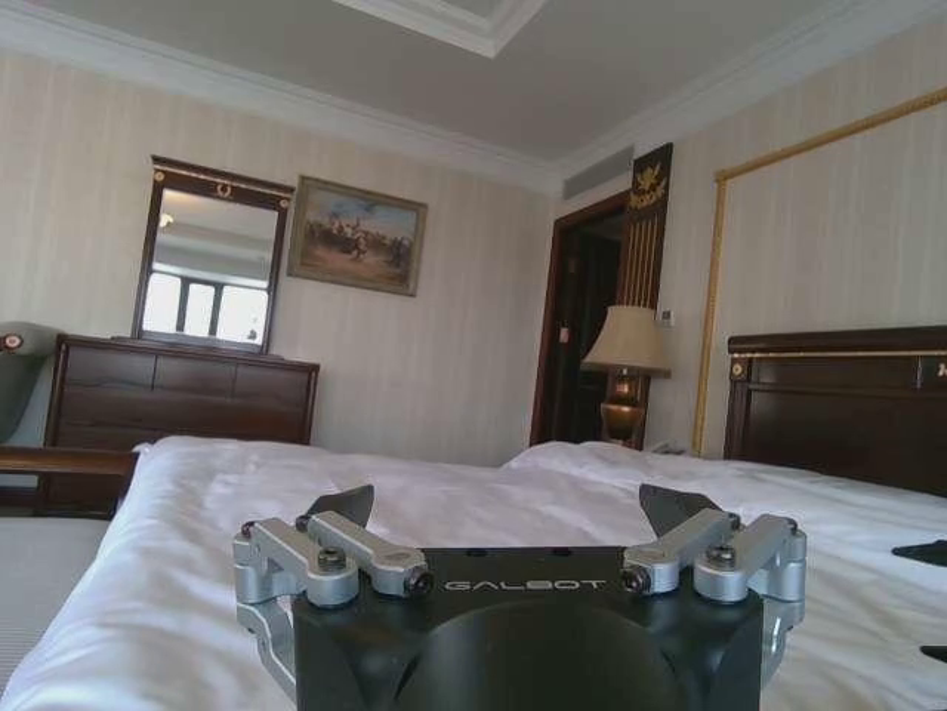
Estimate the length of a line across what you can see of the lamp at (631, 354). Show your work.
Real span ≈ 56.9 cm
Edge pixels: (602, 419), (652, 311)
Span in pixels = √((652 − 602)² + (419 − 311)²) = 119 px
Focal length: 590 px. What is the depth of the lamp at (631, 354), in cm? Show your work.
Distance = focal length × real span / span in pixels = 590 × 56.9 / 119 = 282.1 cm
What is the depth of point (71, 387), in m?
2.593
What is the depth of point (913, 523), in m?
0.958
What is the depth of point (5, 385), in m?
2.456
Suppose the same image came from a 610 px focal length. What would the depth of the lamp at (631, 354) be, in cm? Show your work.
Distance = focal length × real span / span in pixels = 610 × 56.9 / 119 = 291.7 cm
